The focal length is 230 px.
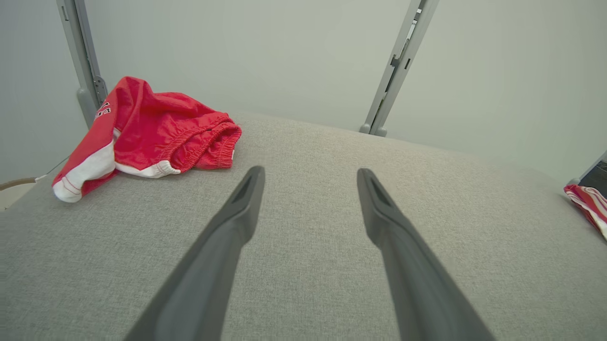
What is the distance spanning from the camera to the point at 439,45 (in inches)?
29.63

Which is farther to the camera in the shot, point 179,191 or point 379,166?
point 379,166

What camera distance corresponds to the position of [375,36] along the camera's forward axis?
2.407 ft

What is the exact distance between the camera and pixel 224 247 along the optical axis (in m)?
0.067

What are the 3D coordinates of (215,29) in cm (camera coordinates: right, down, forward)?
(-27.6, -41.6, 70.7)

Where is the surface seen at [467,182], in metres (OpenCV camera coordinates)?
(0.312, 0.038, 0.431)

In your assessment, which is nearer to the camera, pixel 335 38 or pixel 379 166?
pixel 379 166

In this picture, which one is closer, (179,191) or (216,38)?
(179,191)

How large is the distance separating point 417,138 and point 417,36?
0.386m

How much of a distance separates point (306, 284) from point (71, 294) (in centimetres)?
20.5

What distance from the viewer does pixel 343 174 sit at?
36.8cm

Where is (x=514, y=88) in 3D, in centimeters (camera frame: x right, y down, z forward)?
(77.5, -27.4, 81.6)

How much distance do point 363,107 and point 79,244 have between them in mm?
848

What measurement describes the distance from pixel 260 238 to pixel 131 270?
122mm

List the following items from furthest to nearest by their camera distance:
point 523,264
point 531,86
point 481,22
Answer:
point 531,86 → point 481,22 → point 523,264

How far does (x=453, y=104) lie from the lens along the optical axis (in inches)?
33.89

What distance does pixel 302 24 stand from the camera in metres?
0.708

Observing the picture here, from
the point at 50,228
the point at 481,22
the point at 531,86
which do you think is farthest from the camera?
the point at 531,86

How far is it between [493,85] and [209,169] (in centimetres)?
100.1

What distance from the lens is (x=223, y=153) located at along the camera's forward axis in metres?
0.310

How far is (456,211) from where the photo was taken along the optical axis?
1.154ft

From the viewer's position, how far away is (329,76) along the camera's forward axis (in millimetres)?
804

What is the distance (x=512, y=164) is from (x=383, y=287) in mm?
593
